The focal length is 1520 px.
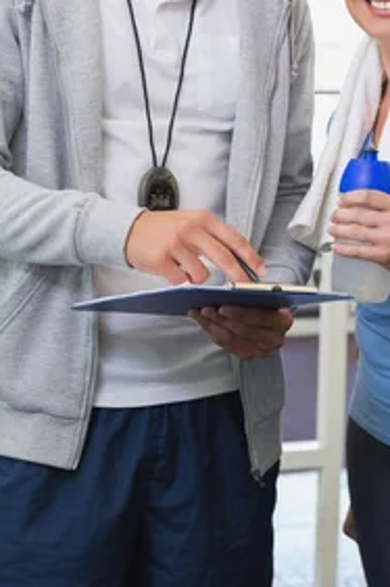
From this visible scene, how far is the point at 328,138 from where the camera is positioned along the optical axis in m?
1.83

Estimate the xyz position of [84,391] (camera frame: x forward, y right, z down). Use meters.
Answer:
(1.78, -0.13, 0.11)

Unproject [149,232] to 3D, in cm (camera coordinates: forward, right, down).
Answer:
(164, -5, -7)

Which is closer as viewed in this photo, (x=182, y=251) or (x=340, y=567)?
(x=182, y=251)

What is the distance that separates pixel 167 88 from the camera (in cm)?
180

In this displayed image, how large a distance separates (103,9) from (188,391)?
0.47m

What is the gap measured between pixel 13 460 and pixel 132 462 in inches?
5.6

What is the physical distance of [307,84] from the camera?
1952 millimetres

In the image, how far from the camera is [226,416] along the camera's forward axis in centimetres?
186

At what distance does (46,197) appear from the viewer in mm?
1673

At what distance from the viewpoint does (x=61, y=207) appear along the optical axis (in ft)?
5.45

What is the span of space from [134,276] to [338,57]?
24.3 ft

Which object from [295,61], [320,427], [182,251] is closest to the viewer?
[182,251]

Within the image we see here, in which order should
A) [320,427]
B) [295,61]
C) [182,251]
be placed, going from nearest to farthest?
1. [182,251]
2. [295,61]
3. [320,427]

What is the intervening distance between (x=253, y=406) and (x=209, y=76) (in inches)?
15.9

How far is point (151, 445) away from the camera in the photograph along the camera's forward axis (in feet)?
5.95

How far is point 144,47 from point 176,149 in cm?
13

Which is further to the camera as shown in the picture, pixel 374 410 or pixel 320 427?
pixel 320 427

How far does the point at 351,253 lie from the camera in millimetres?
1589

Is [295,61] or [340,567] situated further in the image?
[340,567]

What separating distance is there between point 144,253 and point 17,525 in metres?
0.40

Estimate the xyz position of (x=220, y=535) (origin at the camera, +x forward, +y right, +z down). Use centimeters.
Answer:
(187, 3, 30)

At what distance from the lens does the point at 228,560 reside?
188 centimetres
